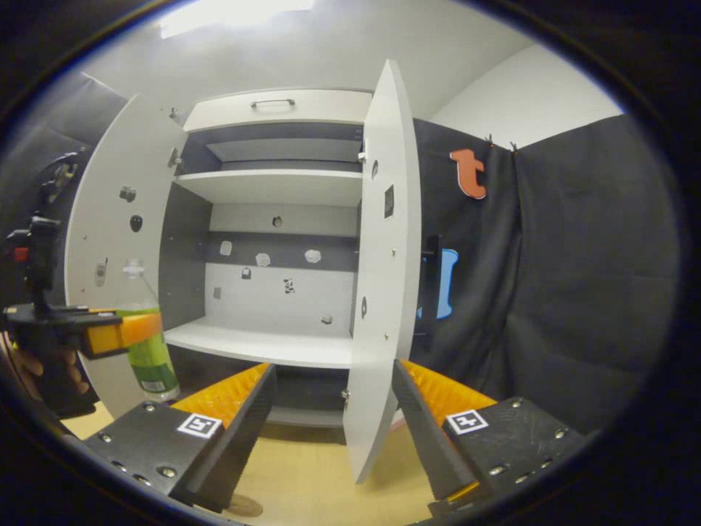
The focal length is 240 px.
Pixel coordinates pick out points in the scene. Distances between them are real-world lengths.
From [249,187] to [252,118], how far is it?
0.721ft

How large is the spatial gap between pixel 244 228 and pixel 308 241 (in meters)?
0.222

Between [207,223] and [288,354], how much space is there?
54.5 centimetres

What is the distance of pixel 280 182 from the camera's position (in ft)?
1.745

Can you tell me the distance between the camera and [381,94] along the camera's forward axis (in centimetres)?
30.7

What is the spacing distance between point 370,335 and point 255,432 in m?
0.261

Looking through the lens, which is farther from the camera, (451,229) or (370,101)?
(451,229)

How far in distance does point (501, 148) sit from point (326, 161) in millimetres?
1039

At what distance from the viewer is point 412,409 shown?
0.096 metres

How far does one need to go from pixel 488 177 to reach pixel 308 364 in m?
1.184

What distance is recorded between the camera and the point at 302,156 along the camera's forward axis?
27.77 inches

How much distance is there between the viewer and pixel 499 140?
1.124m

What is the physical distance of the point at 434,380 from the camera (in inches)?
4.47

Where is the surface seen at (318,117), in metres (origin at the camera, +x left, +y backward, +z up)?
(0.070, -0.479, 0.416)

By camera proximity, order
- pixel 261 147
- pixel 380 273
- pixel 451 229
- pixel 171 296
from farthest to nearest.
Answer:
pixel 451 229 → pixel 261 147 → pixel 171 296 → pixel 380 273

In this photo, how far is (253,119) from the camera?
0.458 meters

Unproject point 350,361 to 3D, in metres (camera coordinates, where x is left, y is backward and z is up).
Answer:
(-0.004, -0.480, -0.249)

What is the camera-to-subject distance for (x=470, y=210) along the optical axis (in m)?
0.937

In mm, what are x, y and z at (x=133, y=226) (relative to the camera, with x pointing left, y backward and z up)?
(444, -322, 91)

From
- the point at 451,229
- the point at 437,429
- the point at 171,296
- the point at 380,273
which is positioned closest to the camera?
the point at 437,429

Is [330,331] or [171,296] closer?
[171,296]

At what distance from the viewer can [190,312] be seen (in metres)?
0.603
